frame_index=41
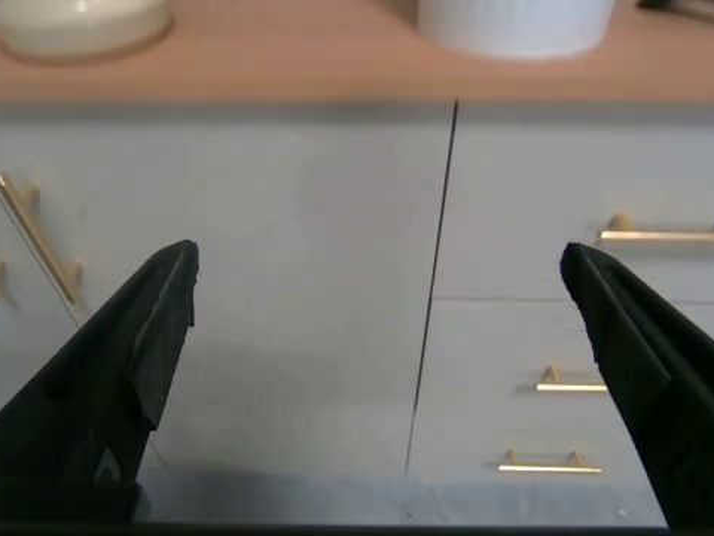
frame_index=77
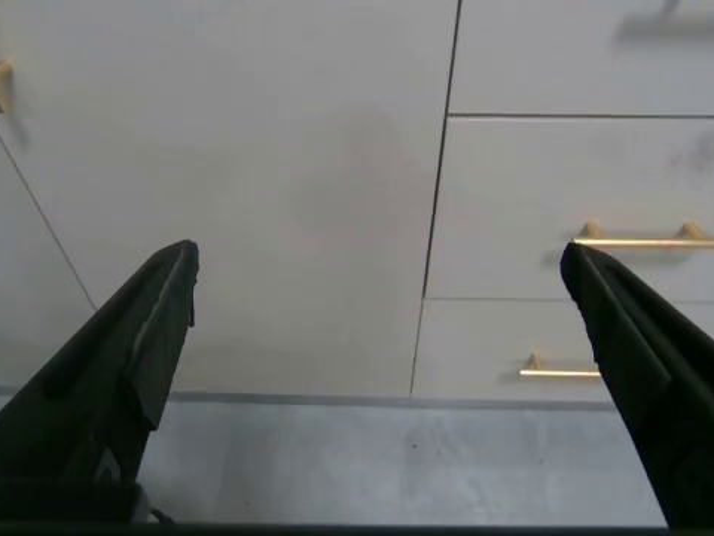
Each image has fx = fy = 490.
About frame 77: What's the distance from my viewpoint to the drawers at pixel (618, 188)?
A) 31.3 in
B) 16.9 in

B)

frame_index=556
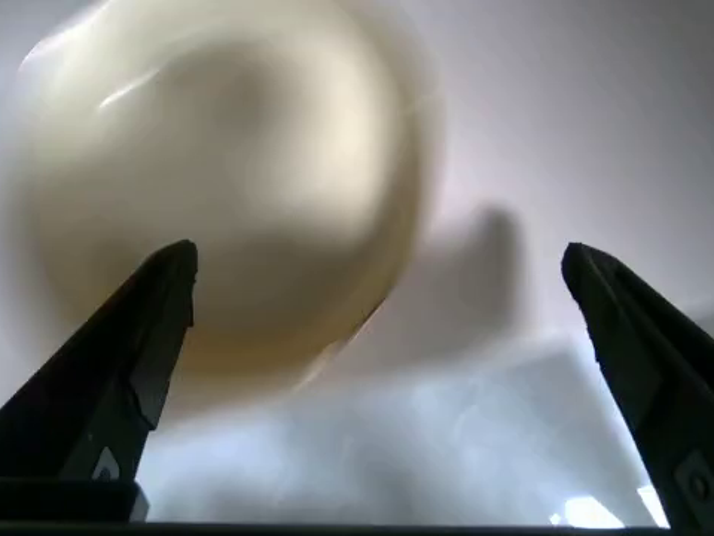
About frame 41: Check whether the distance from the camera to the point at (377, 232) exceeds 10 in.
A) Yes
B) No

A)

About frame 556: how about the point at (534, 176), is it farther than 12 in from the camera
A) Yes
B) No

B)

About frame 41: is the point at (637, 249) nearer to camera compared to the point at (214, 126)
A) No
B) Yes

A)

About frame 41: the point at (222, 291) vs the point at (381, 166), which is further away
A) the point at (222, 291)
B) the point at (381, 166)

A)

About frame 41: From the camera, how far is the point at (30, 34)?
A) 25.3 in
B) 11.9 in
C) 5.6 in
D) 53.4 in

B)

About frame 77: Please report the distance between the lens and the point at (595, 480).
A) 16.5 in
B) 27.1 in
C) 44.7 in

B)

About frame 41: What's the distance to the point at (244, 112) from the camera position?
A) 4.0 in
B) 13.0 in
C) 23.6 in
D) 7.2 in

B)

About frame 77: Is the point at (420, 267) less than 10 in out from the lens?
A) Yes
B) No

B)

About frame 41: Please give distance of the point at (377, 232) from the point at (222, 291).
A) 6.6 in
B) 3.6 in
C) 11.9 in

A)

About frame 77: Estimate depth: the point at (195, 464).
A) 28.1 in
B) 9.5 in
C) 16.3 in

A)

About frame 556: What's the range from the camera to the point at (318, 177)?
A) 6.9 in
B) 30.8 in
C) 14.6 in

A)

